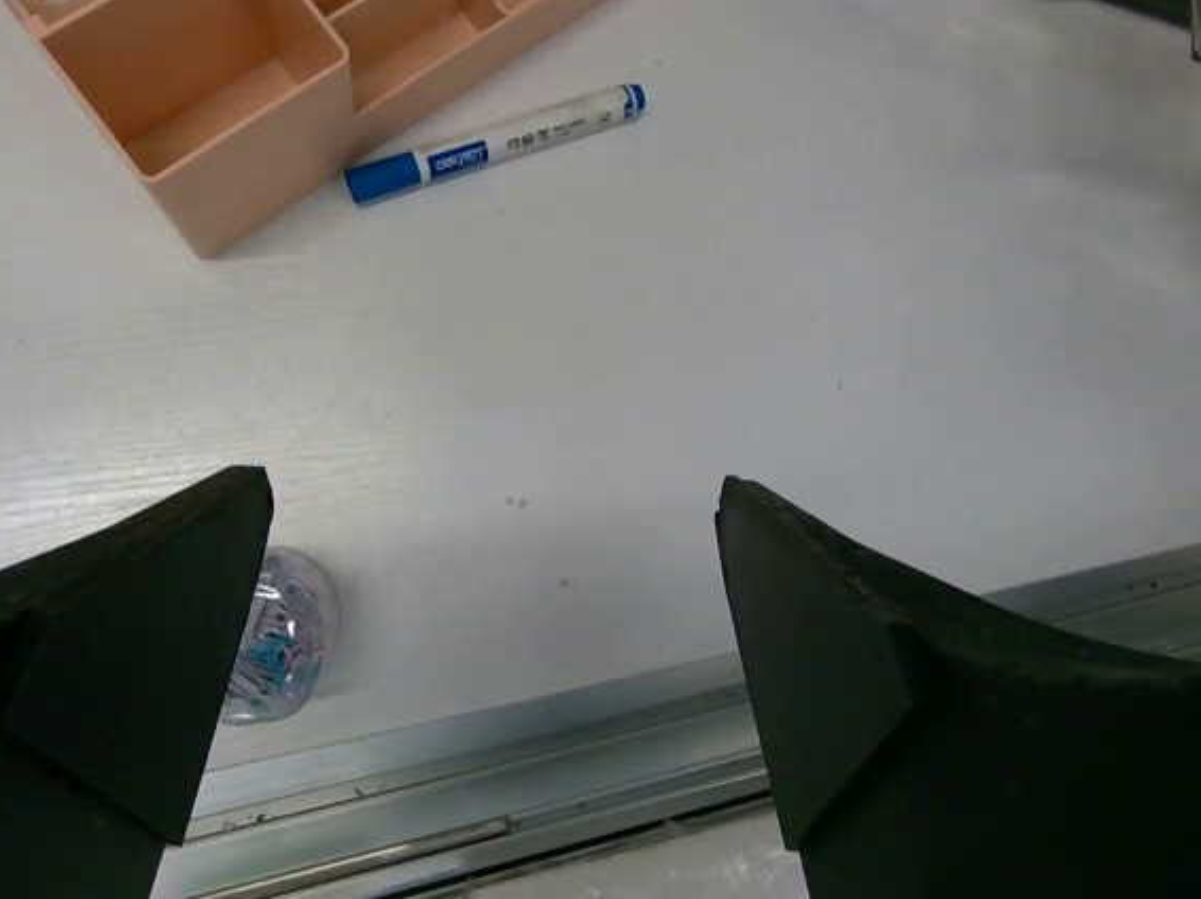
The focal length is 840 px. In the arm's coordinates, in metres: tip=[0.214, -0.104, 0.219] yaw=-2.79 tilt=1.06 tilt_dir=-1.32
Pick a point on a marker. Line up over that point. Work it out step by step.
Marker: at (576, 119)
Spot straight below the gripper: (425, 520)
Error right in the image ≈ 0.063 m
Error up in the image ≈ 0.180 m
Image right, in the arm's axes = (cos(yaw), sin(yaw)) = (cos(-2.79), sin(-2.79)) = (-0.939, -0.344)
Image up, in the arm's axes = (-sin(yaw), cos(yaw)) = (0.344, -0.939)
Move = error right × image right + error up × image up = 0.063 × (-0.939, -0.344) + 0.180 × (0.344, -0.939) = (0.003, -0.191) m
Goal = tip + move = (0.214, -0.104) + (0.003, -0.191) = (0.217, -0.295) m
Distance to move = √(0.003² + (-0.191)²) = 0.191 m
Already lined up (within 0.02 m)? 0.191 ≥ 0.02, so no
